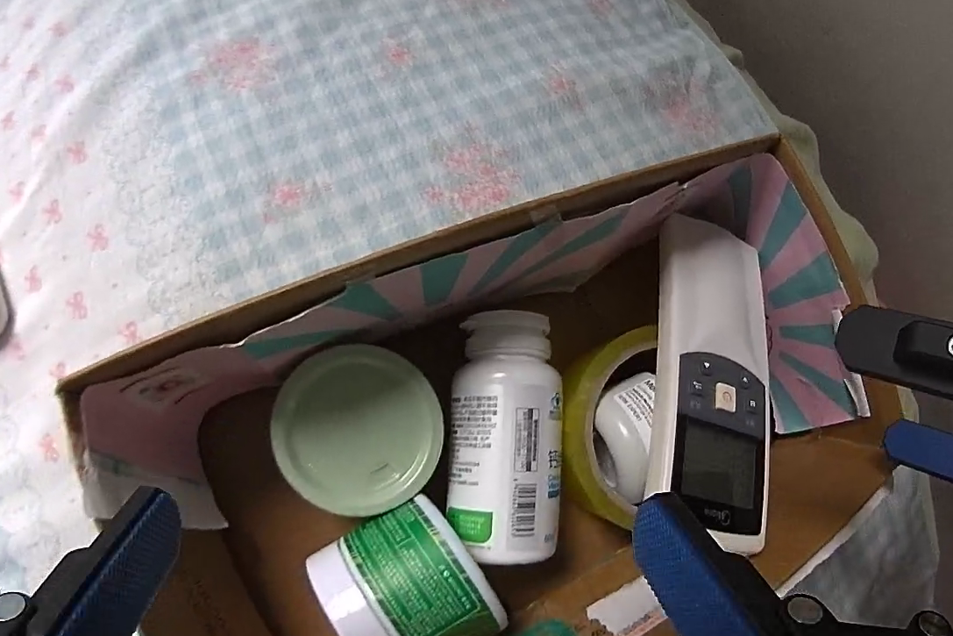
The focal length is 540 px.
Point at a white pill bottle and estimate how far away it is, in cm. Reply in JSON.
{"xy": [506, 436], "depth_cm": 21.3}
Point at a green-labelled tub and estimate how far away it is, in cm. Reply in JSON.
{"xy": [409, 603], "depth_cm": 17.6}
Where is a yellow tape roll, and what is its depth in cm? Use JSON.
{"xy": [585, 406], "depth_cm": 22.5}
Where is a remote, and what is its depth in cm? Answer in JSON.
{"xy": [712, 401], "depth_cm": 19.5}
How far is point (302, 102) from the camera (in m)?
0.280
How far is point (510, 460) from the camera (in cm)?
21.1
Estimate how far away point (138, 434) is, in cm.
18.7
